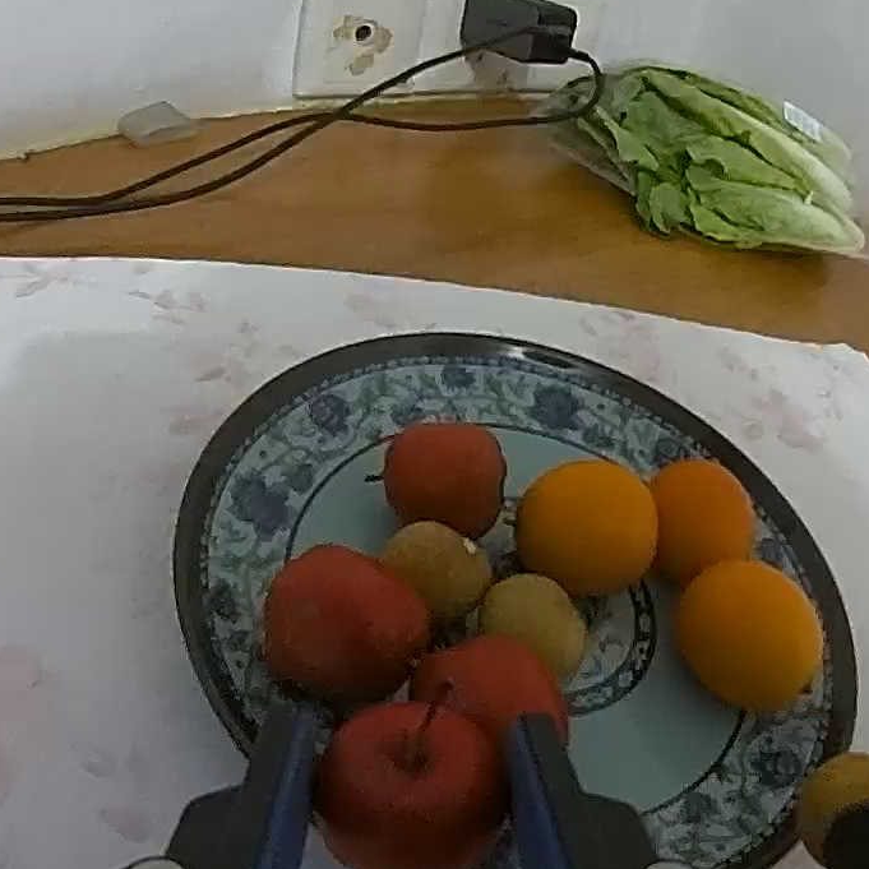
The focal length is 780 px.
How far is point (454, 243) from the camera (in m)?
0.340
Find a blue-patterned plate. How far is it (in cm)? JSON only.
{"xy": [282, 480], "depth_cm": 19.9}
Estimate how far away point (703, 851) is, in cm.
14.8
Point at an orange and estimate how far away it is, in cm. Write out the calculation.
Pixel: (587, 514)
Opposite edges: (516, 527), (656, 527)
Span in pixels = 656 - 516 = 140 px
Physical span: about 3.5 cm
Distance = focal length * physical span / span in pixels = 780 * 3.5 / 140 = 19.5 cm
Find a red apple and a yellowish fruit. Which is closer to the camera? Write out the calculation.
Red apple: pixel (410, 785), depth: about 11.1 cm
Yellowish fruit: pixel (523, 606), depth: about 16.8 cm
Compare the depths: 11.1 < 16.8
Answer: red apple
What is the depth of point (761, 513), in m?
0.220
